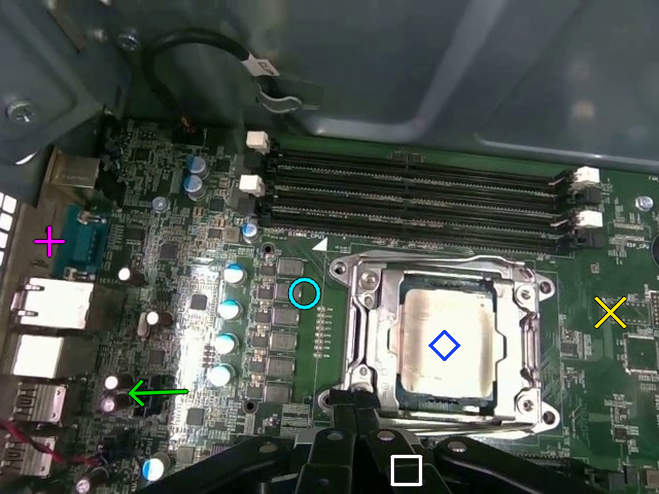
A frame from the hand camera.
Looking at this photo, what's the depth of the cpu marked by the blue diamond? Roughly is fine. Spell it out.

one hundred seventy-one millimetres

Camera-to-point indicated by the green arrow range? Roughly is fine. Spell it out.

one hundred sixty-three millimetres

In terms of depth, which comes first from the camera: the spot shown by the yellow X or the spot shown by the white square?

the spot shown by the white square

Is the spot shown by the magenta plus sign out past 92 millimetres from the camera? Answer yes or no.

yes

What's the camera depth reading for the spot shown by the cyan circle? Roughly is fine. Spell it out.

one hundred seventy-nine millimetres

